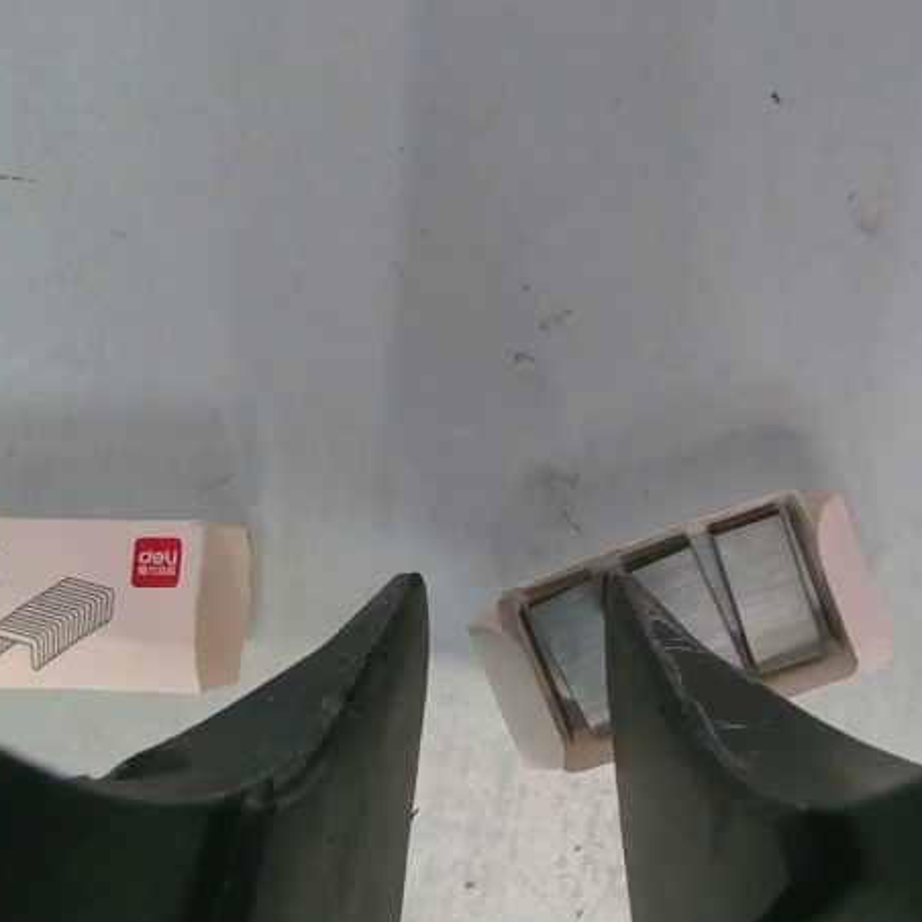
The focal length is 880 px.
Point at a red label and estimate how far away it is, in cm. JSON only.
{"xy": [154, 549], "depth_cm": 14.7}
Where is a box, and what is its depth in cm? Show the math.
Pixel: (52, 602)
Opposite edges: (76, 687), (78, 520)
Apparent span = √((78 − 76)² + (687 − 520)²) = 167 px
Real span ≈ 2.8 cm
Distance = focal length × real span / apparent span = 880 × 2.8 / 167 = 14.8 cm
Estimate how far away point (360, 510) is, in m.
0.162
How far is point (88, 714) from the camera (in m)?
0.172
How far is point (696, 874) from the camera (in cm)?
7.1
